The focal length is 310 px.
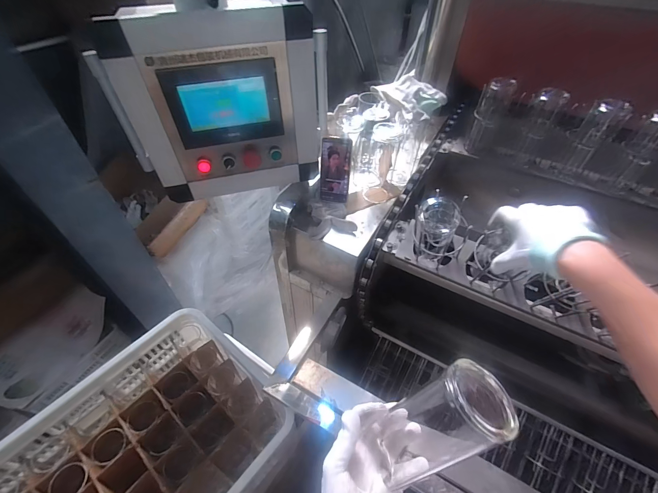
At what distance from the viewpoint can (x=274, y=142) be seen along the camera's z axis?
0.702 meters

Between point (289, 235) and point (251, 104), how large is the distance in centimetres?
30.8

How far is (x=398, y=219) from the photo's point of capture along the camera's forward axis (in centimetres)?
74.3

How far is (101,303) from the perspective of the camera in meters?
1.455

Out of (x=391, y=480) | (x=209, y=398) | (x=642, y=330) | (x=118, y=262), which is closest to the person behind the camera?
(x=642, y=330)

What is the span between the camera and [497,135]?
33.98 inches

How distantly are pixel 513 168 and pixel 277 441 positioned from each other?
93.0cm

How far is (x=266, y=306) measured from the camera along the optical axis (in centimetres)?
200.3

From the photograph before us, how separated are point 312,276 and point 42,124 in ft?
2.578

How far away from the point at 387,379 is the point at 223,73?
2.911 ft

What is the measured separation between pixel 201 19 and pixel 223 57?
6.0 cm

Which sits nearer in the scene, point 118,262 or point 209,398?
point 209,398

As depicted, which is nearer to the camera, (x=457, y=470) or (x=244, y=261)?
(x=457, y=470)

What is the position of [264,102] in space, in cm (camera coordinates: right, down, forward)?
(-12.9, -28.8, 62.1)

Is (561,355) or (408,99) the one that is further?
(561,355)

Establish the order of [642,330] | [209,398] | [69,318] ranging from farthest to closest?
[69,318]
[209,398]
[642,330]

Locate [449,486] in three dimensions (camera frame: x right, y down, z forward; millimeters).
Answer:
(217, 430, 559)

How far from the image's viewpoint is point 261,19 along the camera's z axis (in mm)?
538

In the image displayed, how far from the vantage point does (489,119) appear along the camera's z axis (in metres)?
0.849

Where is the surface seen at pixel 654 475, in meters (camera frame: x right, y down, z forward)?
(0.775, 0.545, 0.742)

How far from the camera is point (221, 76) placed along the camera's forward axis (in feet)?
1.893

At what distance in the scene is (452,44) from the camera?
100.3 cm

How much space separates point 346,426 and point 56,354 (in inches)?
64.87
